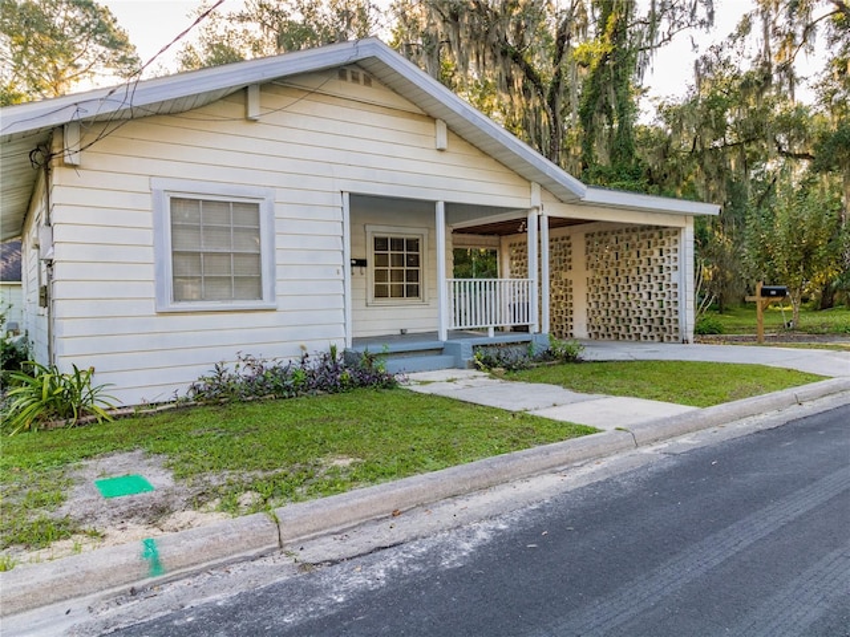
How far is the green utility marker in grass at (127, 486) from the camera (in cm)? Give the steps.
Opposite edges: (97, 490), (149, 481)
Physical size ≈ 34.4 cm
Apparent size = √((149 − 97)² + (490 − 481)²) = 53 px
Focal length ≈ 580 px
Distance = focal length × physical size / apparent size = 580 × 34.4 / 53 = 376.5 cm
